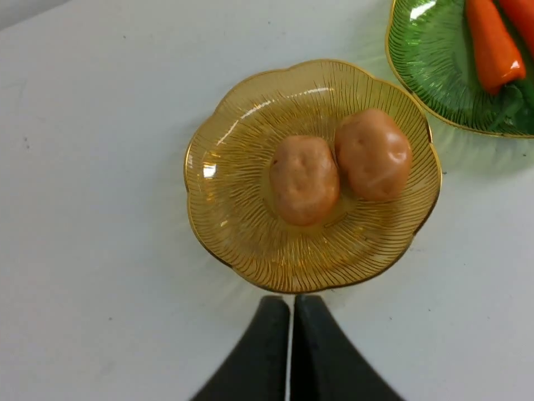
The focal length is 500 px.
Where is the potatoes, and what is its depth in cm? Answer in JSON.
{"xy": [303, 179], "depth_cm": 45.2}
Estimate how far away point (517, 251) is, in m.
0.47
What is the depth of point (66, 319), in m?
0.51
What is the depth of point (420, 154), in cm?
48.7
